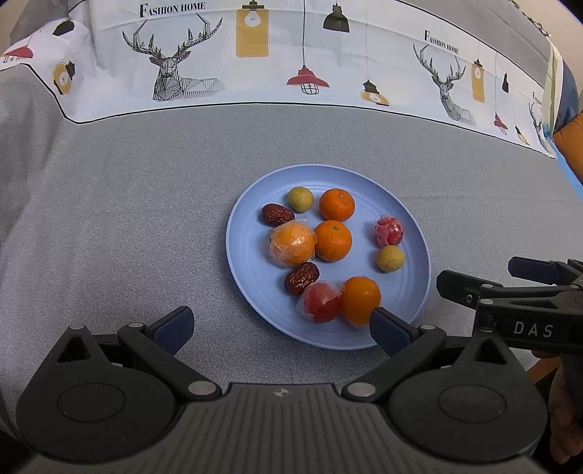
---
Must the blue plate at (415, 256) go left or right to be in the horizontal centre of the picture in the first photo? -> left
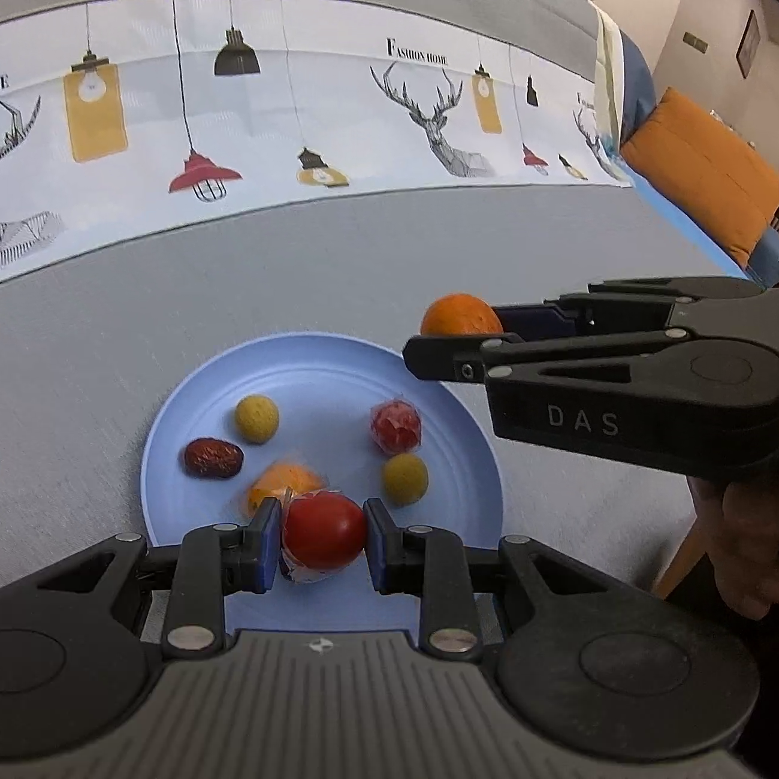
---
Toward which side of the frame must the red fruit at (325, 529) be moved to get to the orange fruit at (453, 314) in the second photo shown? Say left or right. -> right
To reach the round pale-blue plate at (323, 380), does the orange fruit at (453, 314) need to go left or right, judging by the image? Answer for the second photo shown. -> left
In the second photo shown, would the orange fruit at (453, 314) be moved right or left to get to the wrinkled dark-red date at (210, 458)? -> left
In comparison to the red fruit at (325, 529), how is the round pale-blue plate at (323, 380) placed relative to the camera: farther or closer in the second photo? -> farther
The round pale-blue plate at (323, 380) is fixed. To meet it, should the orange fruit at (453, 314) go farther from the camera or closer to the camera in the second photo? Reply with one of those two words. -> farther
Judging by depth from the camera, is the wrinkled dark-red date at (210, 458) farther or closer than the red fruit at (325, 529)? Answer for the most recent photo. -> farther
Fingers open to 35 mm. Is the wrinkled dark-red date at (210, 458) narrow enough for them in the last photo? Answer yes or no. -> yes
